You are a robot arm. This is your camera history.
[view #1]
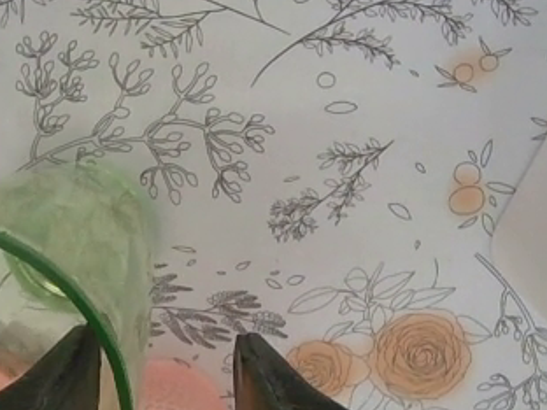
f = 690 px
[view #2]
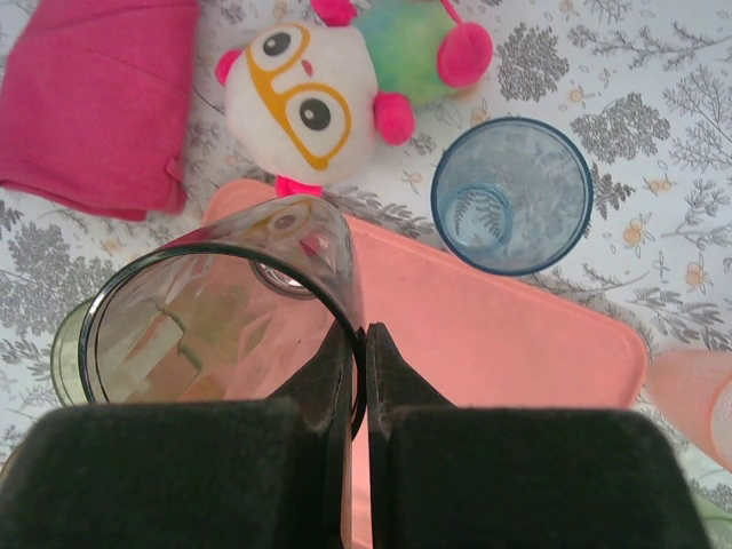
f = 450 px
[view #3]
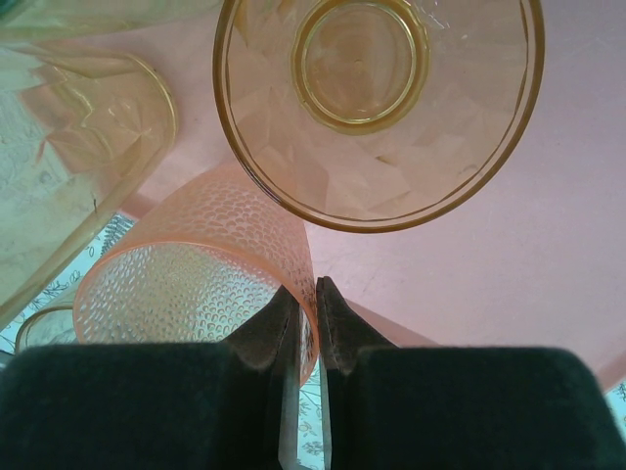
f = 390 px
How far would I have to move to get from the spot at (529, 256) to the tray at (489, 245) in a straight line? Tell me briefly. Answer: They're about 2.5 centimetres apart.
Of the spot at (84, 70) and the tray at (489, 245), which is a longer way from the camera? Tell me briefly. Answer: The tray at (489, 245) is more distant.
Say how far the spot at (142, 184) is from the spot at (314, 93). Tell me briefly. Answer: roughly 10.4 centimetres
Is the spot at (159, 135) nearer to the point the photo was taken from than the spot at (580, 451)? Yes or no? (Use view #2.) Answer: No
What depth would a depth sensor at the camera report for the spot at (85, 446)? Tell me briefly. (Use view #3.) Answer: Approximately 2.9 centimetres.
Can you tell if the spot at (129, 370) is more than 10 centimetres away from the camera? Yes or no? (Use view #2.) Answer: Yes
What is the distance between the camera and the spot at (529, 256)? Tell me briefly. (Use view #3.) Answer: It's about 21.9 centimetres away.
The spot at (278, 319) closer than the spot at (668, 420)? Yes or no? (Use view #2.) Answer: Yes
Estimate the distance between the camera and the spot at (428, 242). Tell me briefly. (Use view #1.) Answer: Roughly 27.4 centimetres.
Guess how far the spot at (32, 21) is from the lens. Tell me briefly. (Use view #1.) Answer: The camera is 25.0 centimetres from the spot at (32, 21).
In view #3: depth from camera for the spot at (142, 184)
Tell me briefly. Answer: It's 20.7 centimetres away.
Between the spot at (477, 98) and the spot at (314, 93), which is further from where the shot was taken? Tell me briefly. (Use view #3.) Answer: Probably the spot at (314, 93).
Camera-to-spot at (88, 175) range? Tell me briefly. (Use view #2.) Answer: Looks like 33.0 centimetres.
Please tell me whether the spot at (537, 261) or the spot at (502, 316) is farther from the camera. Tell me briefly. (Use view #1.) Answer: The spot at (502, 316) is deeper.
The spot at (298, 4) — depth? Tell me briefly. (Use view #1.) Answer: 25.3 centimetres or so.
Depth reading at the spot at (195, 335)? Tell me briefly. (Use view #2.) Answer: Looks like 17.3 centimetres.
